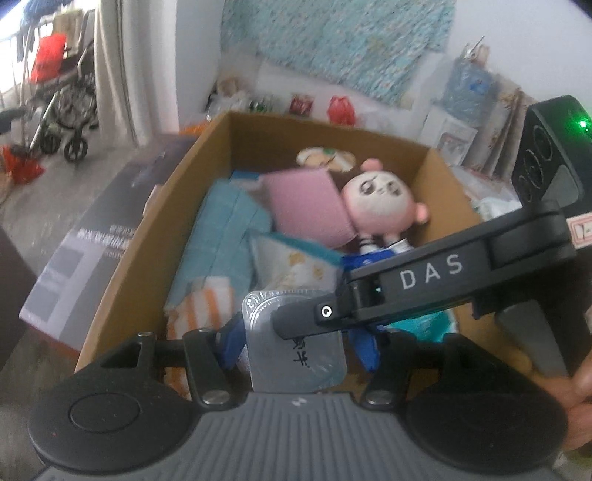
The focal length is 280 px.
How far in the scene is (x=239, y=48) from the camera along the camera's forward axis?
1.327 meters

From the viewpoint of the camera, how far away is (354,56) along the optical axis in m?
1.315

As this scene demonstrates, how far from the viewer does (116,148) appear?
119.5 centimetres

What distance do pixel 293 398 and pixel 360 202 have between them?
28.1 cm

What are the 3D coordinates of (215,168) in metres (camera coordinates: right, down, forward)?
(-0.095, -0.097, 0.298)

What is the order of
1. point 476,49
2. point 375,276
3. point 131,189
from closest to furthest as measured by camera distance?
point 375,276 < point 131,189 < point 476,49

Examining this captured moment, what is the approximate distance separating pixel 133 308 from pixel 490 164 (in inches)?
80.09

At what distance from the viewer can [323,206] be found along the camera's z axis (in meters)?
0.321

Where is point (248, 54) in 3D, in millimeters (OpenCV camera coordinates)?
(-305, -1210, 1358)

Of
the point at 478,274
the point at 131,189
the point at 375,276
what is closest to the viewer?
the point at 478,274

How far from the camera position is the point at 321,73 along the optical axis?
1.422m

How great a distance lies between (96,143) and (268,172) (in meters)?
1.514

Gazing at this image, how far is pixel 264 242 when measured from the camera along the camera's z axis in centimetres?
26.7

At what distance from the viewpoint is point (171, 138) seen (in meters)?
0.551

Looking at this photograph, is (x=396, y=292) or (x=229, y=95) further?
(x=229, y=95)

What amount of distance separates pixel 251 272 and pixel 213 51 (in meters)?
1.630

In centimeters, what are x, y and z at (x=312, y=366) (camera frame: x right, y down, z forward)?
(0.7, 6.0, 13.7)

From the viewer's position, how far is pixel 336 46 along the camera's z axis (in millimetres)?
1282

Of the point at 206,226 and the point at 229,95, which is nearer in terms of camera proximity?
the point at 206,226

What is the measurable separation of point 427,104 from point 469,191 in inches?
51.79

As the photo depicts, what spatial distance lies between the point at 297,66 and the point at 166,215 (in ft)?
5.365

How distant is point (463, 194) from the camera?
25.9 cm

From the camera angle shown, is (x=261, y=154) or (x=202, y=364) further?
(x=261, y=154)
